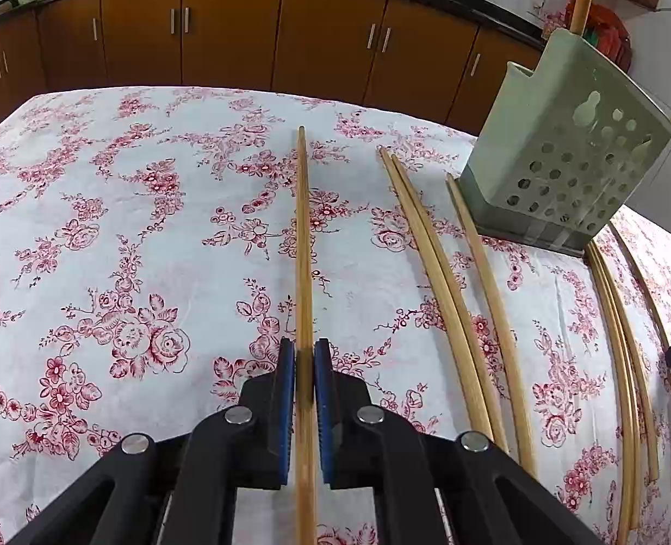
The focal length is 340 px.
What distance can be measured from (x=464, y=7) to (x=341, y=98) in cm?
64.1

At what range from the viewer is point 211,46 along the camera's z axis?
99.9 cm

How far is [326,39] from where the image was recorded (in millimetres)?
1021

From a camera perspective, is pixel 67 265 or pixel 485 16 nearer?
pixel 67 265

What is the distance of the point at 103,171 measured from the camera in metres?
0.170

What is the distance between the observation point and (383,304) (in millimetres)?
154

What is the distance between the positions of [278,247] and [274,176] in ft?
0.188

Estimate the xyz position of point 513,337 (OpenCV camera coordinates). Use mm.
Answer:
(95, 35, 158)

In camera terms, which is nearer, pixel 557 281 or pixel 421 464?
pixel 421 464

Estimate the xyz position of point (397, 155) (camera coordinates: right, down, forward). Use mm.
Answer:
(48, -89, 243)

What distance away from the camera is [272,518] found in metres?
0.088

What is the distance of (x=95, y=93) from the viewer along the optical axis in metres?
0.233

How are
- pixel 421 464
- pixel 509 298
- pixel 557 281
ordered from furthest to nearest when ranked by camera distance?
pixel 557 281 → pixel 509 298 → pixel 421 464

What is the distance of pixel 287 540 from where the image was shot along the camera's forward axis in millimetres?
84

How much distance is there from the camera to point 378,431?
2.73 inches

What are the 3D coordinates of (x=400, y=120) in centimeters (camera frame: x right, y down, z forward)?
(6.2, -13.8, 28.1)

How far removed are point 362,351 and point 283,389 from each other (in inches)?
2.27

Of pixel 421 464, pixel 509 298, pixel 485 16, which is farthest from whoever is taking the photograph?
pixel 485 16

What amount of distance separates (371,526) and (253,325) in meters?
0.092

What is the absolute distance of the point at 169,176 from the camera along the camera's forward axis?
0.177m

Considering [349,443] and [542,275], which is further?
[542,275]

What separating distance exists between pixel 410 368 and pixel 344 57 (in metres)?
1.269

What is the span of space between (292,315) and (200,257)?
0.052m
